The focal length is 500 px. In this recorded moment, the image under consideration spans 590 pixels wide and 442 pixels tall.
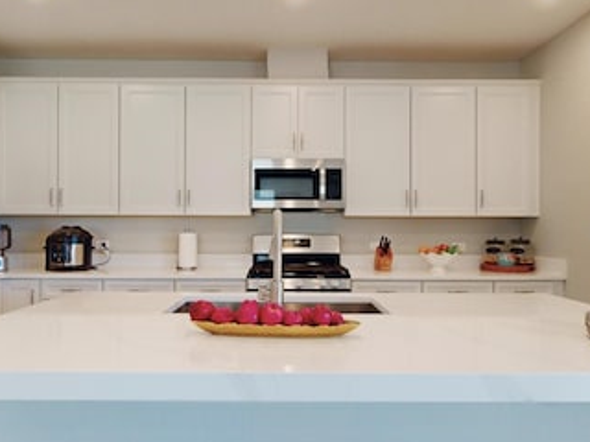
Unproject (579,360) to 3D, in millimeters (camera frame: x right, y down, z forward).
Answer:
(631, 310, 1125)

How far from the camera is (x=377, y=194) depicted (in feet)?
12.7

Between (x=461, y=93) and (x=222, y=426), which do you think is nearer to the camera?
(x=222, y=426)

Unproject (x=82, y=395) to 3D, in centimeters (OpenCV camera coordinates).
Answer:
(-44, 36, 101)

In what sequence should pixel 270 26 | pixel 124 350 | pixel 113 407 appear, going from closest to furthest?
pixel 124 350
pixel 113 407
pixel 270 26

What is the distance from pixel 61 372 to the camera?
1016mm

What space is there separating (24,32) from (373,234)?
3005 millimetres

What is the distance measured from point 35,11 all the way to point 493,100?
3.26 metres

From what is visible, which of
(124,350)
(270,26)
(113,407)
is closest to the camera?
(124,350)

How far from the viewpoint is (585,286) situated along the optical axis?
3.30 meters

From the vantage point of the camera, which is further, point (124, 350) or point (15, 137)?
point (15, 137)

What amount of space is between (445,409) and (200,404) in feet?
2.28

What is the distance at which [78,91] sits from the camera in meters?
3.75

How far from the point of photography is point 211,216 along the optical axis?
4.02 meters

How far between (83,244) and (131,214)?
41 centimetres

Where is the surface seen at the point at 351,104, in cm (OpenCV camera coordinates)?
(42, -89, 384)

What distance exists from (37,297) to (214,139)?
66.2 inches

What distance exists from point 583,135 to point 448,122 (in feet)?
2.98

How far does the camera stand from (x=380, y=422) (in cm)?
142

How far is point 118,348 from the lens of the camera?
3.98ft

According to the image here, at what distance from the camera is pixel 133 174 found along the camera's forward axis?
3788mm

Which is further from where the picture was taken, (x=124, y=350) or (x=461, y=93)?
(x=461, y=93)

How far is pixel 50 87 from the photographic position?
148 inches
